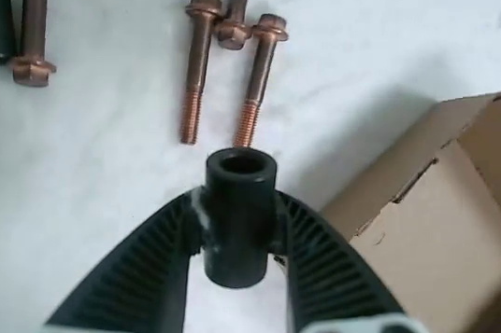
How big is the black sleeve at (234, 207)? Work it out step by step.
True size ~ 4.1 cm
Edges: (233, 147), (236, 288)
Size in pixels = sqrt((236 - 233)**2 + (288 - 147)**2) = 141 px
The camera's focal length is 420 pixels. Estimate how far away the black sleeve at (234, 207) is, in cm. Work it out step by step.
Depth = focal length * true size / size in pixels = 420 * 4.1 / 141 = 12.2 cm
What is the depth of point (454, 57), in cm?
27.5
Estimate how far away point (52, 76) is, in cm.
19.8
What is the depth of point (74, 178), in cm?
20.0
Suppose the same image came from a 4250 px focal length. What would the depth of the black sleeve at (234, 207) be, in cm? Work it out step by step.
Depth = focal length * true size / size in pixels = 4250 * 4.1 / 141 = 123.6 cm
